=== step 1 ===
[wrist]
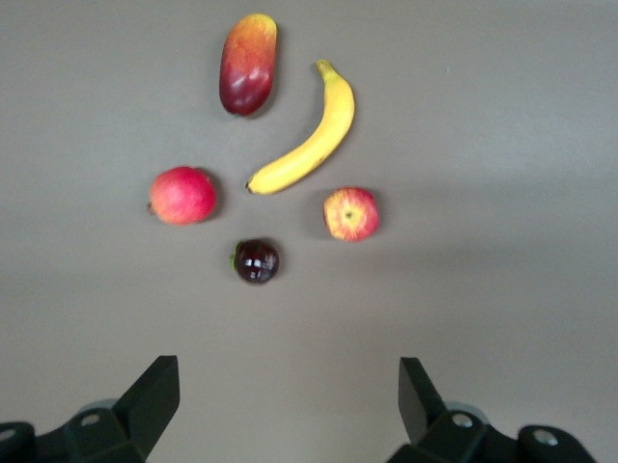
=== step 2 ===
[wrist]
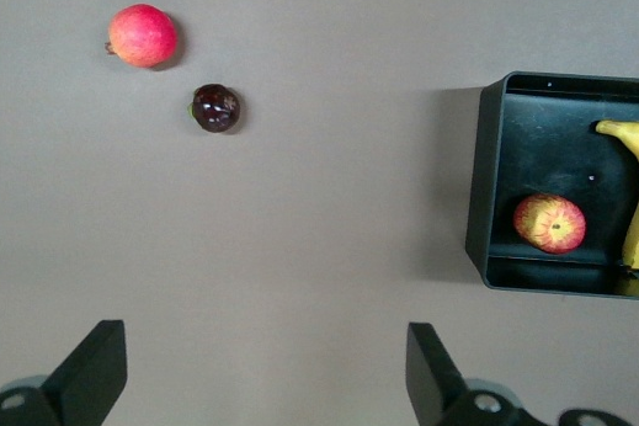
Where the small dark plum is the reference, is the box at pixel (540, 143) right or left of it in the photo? right
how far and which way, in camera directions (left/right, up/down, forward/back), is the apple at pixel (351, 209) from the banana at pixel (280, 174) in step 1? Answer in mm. right by 86, then down by 47, then back by 23
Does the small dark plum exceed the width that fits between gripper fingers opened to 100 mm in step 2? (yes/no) No
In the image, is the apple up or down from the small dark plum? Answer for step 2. down
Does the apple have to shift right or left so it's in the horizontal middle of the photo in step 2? left
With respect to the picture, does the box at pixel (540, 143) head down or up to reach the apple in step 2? down
